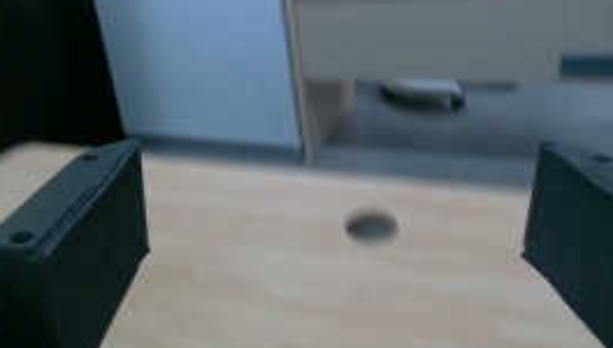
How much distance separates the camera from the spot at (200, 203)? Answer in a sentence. From the lens, the spot at (200, 203) is about 550mm away.
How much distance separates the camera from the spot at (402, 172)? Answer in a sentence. From the lens, the spot at (402, 172) is about 1695mm away.
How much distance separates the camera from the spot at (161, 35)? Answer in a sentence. From the lens, the spot at (161, 35) is about 1763mm away.
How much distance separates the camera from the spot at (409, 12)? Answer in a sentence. From the lens, the spot at (409, 12) is about 1446mm away.
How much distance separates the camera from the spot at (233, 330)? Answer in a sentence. From the lens, the spot at (233, 330) is about 389mm away.
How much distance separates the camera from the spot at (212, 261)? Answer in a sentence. From the lens, the spot at (212, 261) is about 464mm away.
